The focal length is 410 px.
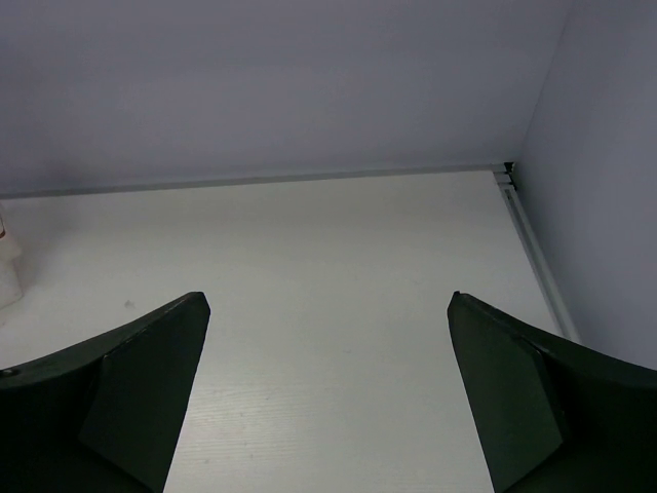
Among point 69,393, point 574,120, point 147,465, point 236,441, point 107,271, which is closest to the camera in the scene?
point 69,393

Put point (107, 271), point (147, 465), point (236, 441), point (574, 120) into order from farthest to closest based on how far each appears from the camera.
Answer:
point (107, 271)
point (574, 120)
point (236, 441)
point (147, 465)

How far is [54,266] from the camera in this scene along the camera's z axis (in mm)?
671

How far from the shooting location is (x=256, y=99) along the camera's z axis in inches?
26.18

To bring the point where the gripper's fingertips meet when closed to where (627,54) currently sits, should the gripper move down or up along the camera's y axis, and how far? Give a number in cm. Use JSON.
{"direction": "up", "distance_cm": 23.9}

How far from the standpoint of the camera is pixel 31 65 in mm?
616

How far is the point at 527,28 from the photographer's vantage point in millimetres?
580

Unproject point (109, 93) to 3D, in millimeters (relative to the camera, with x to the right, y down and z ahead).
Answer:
(-353, -247, 655)

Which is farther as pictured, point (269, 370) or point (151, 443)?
point (269, 370)

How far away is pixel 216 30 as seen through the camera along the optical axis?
579 millimetres

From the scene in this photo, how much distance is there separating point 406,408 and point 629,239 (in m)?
0.33

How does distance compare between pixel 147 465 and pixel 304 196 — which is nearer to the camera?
pixel 147 465

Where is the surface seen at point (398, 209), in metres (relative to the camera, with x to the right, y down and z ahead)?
(0.128, -0.062, 0.702)

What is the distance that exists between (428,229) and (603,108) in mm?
285

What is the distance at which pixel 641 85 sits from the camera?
0.44m

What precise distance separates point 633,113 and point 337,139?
0.43m

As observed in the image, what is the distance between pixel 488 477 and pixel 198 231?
0.55 m

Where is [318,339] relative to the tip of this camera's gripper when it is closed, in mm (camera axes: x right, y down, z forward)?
(-8, 109, 408)

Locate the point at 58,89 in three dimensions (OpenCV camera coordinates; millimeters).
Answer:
(-433, -251, 649)

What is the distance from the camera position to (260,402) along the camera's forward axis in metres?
0.51

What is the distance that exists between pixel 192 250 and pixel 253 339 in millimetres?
205

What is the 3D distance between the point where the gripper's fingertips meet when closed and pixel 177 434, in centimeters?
6.4

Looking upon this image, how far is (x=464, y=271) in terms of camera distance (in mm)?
611

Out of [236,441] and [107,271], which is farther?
[107,271]

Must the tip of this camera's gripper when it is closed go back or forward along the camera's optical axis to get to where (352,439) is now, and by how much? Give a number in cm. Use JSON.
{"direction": "forward", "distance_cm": 32.4}

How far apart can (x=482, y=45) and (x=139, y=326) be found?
0.65 metres

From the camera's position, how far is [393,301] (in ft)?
1.92
